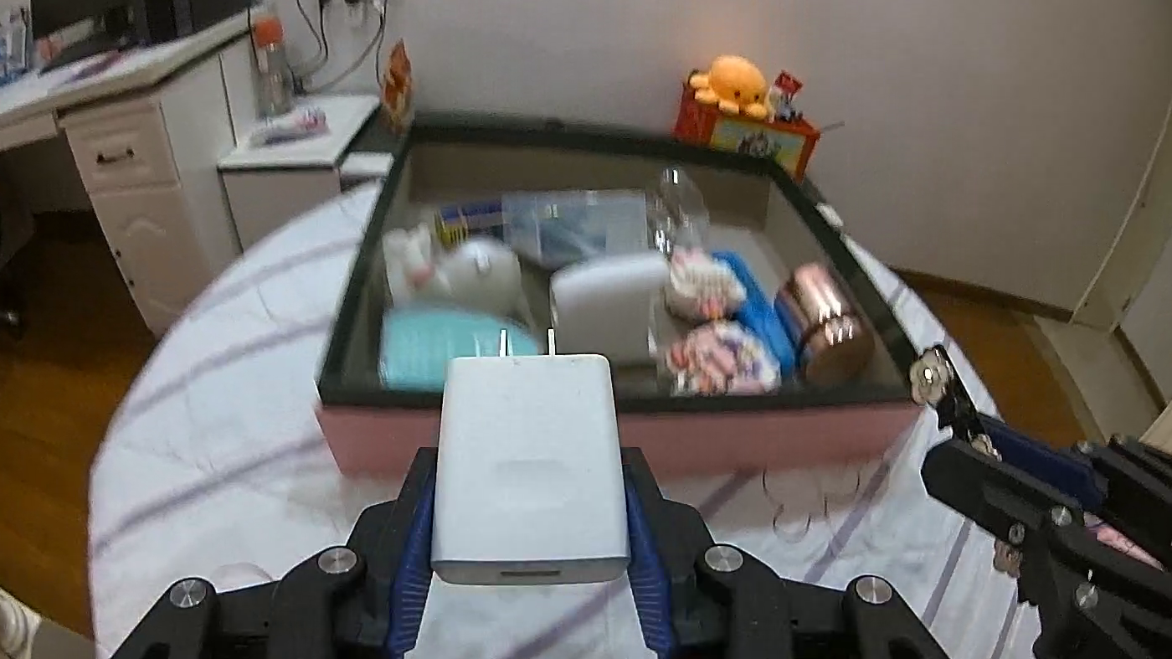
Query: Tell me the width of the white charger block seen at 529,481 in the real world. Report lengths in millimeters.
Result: Around 38mm across.
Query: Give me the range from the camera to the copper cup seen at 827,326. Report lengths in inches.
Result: Roughly 9.4in.
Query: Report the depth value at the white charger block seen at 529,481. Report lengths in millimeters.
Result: 98mm.
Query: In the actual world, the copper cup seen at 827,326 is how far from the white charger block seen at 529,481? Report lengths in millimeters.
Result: Somewhere around 216mm.
